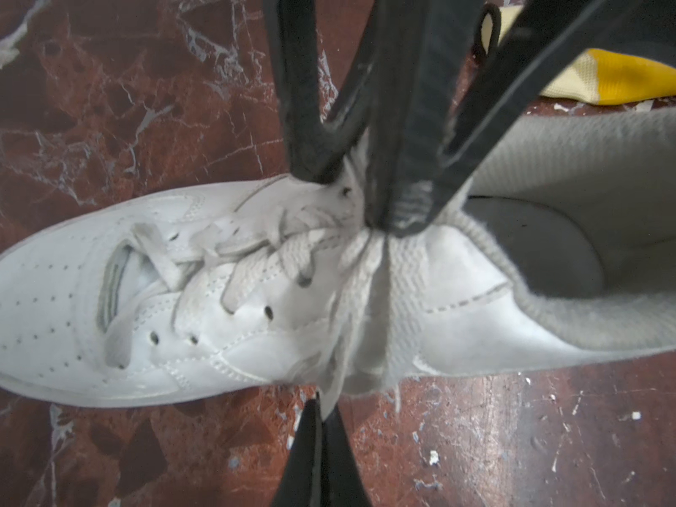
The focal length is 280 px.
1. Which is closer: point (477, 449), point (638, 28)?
point (477, 449)
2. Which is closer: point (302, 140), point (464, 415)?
point (302, 140)
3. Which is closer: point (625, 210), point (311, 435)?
point (311, 435)
